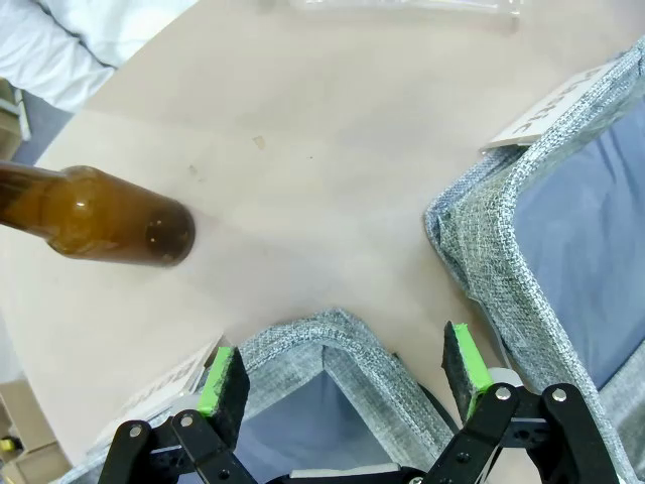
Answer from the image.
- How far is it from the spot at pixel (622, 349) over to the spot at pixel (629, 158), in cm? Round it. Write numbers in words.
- Fifteen centimetres
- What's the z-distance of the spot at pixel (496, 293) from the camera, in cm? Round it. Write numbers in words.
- Fourteen centimetres
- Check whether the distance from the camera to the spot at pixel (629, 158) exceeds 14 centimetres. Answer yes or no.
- Yes
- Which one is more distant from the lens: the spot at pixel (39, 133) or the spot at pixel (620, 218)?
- The spot at pixel (39, 133)
